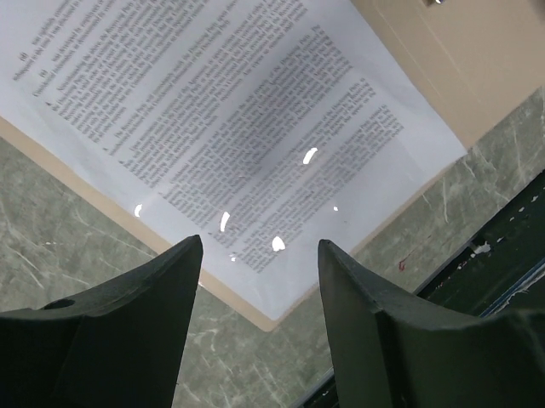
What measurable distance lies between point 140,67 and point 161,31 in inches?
1.02

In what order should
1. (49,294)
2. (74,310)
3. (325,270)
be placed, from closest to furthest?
(74,310), (325,270), (49,294)

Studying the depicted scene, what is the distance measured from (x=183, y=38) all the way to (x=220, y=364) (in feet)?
0.882

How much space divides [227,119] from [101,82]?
8.4 centimetres

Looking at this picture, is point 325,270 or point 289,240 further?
point 289,240

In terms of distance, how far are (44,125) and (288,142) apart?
0.539 ft

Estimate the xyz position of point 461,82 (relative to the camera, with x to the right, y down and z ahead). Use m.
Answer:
(0.141, -0.092, 0.244)

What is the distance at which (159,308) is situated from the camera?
9.7 centimetres

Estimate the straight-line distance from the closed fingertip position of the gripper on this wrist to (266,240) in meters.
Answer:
0.118

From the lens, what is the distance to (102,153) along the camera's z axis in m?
0.229

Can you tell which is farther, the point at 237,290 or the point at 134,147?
the point at 237,290

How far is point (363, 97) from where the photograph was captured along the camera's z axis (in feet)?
0.781

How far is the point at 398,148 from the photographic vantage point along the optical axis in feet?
0.834

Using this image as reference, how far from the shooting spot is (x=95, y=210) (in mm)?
242

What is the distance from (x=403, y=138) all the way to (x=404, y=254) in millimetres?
102

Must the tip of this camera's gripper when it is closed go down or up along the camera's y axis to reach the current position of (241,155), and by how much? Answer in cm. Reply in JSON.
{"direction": "up", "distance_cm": 5.5}

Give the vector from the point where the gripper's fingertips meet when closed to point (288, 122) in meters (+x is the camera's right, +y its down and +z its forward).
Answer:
(0.018, -0.077, 0.088)

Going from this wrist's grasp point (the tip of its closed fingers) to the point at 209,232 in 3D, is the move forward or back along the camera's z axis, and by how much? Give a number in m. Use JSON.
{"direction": "forward", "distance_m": 0.109}

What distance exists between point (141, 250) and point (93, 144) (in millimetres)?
85

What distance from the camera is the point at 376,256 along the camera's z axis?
286 millimetres

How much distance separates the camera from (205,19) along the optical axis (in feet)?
0.687

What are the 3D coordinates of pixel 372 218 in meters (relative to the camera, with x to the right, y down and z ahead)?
(0.083, 0.010, 0.273)

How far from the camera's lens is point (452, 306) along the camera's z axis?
31.4 cm

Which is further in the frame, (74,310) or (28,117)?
(28,117)

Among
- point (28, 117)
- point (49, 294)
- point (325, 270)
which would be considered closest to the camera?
point (325, 270)

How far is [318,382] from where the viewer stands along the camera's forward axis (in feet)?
1.075

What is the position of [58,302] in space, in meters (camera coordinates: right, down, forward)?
(-0.049, 0.022, 0.076)
